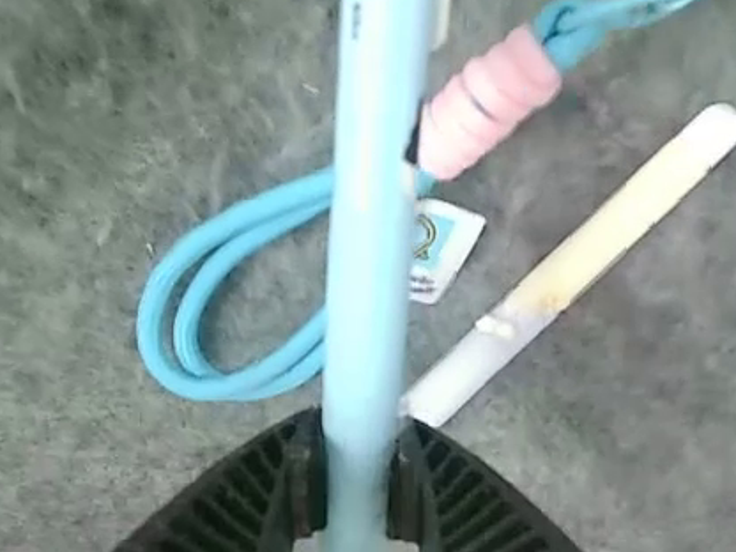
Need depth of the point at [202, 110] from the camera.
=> That's 19.7 centimeters.
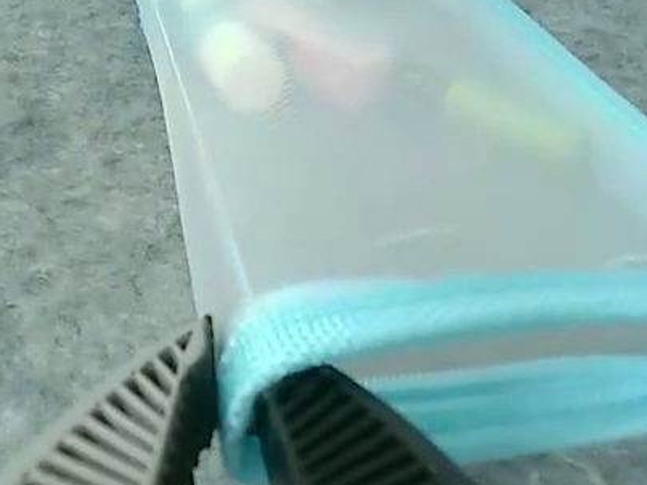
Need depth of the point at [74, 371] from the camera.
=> That's 19.3 centimeters.
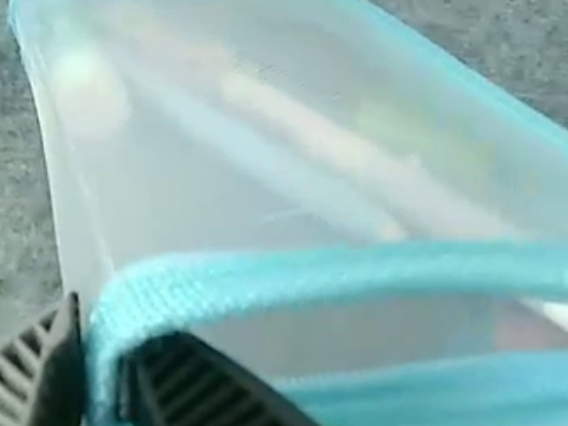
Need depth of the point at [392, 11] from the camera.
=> That's 30.2 centimeters.
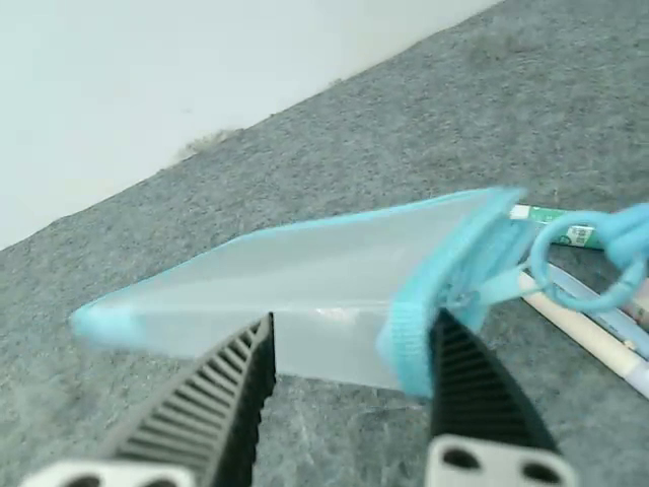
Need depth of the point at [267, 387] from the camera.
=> That's 11.6 centimeters.
